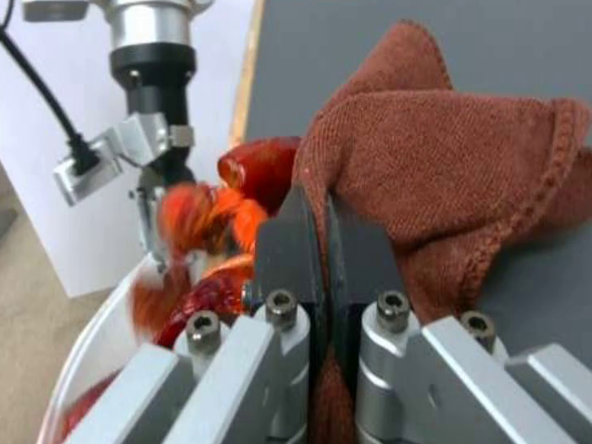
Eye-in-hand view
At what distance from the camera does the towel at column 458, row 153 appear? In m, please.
0.137
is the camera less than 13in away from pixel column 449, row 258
yes
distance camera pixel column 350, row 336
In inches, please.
3.7
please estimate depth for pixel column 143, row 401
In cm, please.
7.0
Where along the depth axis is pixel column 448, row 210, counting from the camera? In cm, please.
13.7
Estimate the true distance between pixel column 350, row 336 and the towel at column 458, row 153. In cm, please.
7.2
